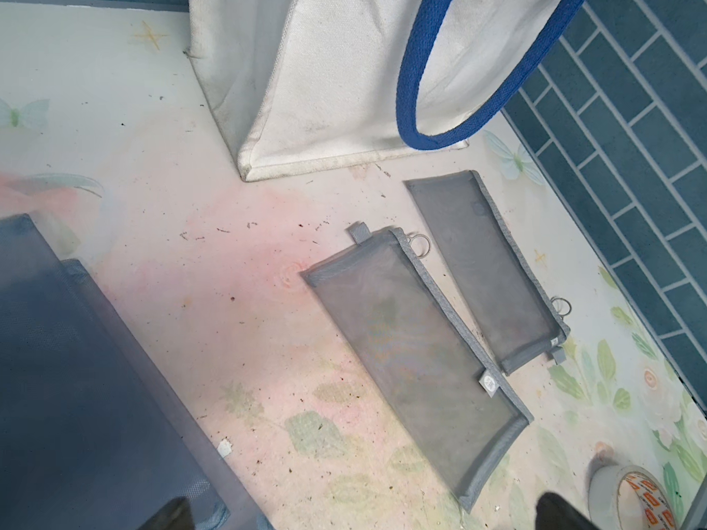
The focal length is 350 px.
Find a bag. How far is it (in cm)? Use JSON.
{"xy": [311, 43], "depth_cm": 24.0}
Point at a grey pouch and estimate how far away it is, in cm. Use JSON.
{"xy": [522, 326], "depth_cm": 39.0}
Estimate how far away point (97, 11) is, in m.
0.328
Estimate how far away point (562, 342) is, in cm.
39.8
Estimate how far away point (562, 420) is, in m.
0.367
